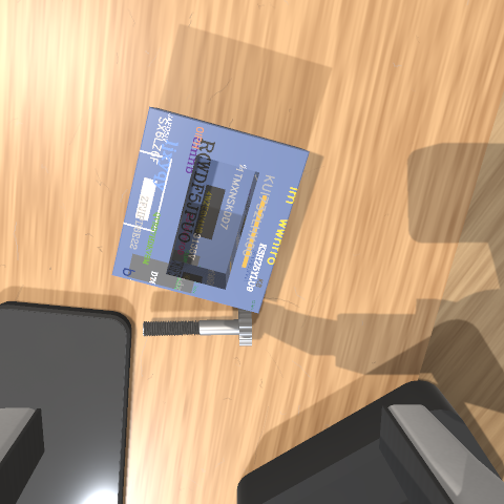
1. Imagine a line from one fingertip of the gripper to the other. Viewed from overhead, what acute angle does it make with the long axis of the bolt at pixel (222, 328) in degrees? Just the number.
2
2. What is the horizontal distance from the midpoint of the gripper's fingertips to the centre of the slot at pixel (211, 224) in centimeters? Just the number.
2.5
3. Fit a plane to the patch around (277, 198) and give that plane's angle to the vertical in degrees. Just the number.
90
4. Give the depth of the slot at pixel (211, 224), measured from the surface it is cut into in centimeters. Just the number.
2.4
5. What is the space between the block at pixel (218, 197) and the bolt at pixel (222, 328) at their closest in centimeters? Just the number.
0.6
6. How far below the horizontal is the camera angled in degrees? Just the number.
74
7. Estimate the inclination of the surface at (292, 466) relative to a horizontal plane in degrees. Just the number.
90
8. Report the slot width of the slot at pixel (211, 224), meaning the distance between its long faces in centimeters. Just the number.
2.8
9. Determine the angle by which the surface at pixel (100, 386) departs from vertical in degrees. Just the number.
90
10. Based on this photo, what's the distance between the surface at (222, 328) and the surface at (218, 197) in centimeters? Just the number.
6.5
